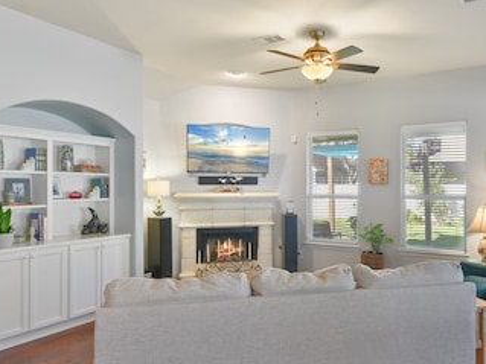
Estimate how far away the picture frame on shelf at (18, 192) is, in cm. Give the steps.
Opposite edges: (2, 190), (31, 190)
Actual span ≈ 27.8 cm
Span in the image = 31 − 2 = 29 px
Focal length ≈ 420 px
Depth = focal length × actual span / span in the image = 420 × 27.8 / 29 = 402.6 cm
